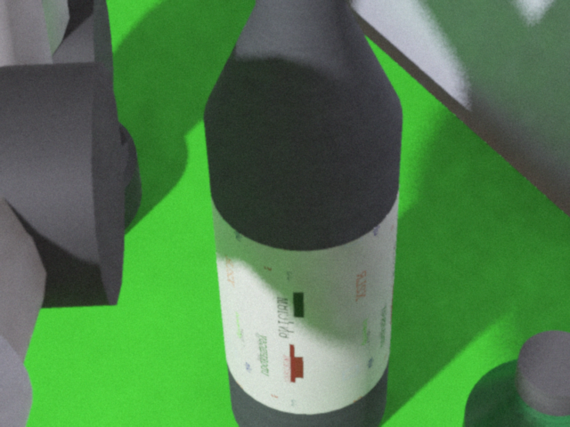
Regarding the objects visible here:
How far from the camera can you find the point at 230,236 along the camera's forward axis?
1.652 ft

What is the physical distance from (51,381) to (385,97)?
0.256 m

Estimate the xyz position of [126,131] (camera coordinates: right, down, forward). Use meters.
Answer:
(-0.088, -0.045, 0.708)

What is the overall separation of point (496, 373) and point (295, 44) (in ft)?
0.530

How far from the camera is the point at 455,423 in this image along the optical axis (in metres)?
0.612

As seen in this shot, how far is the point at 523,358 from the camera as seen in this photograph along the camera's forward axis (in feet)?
1.565

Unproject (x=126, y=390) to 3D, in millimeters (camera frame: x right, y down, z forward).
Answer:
(-78, 87, 629)

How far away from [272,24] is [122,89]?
0.353 meters

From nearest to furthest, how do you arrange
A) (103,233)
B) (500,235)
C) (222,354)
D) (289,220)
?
1. (103,233)
2. (289,220)
3. (222,354)
4. (500,235)

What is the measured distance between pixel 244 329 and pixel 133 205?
0.175 m

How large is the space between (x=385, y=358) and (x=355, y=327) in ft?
0.168

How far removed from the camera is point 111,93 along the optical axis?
1.294 feet

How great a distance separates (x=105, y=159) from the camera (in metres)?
0.373

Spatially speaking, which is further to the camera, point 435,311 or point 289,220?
point 435,311

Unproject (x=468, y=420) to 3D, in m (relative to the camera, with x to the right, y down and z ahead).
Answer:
(0.072, 0.081, 0.504)

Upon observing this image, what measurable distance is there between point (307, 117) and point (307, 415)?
0.563 feet

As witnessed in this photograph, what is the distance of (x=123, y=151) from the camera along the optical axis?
69.3 centimetres

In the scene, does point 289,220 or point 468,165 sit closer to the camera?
point 289,220

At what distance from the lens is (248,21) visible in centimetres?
45.8

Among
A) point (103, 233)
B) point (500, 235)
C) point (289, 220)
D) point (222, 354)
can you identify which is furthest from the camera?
point (500, 235)

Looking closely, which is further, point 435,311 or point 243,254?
point 435,311

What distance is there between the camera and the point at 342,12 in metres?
0.444

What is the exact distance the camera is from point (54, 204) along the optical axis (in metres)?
0.345
